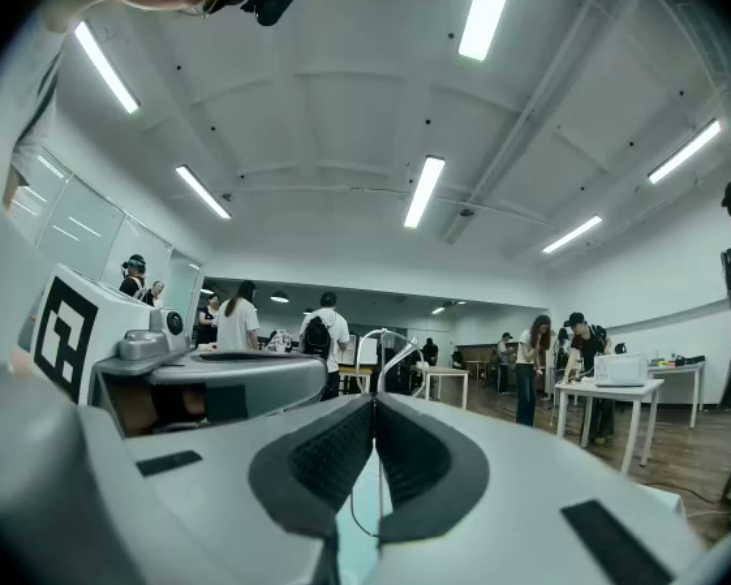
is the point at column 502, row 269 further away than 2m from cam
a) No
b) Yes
b
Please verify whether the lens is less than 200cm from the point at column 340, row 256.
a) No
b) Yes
a
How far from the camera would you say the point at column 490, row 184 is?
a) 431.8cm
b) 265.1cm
b
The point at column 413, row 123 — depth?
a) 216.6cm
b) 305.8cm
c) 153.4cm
a
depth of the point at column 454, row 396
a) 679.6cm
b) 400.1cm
b
